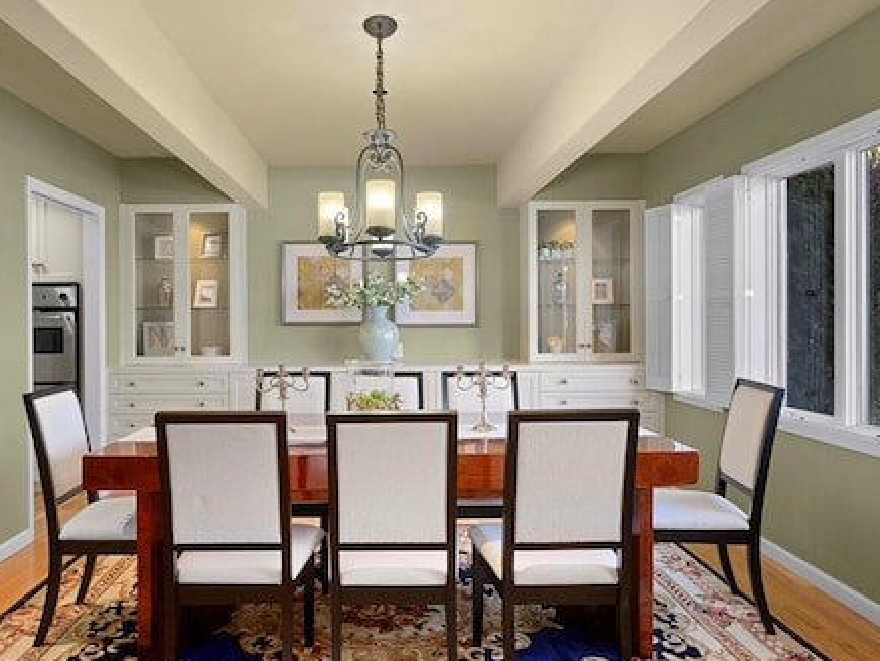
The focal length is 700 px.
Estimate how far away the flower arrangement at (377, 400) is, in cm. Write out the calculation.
Edges: (347, 402), (401, 400)
Real span ≈ 22.7 cm
Span in pixels = √((401 − 347)² + (402 − 400)²) = 54 px
Distance from the camera = focal length × real span ÷ span in pixels = 700 × 22.7 ÷ 54 = 294.3 cm
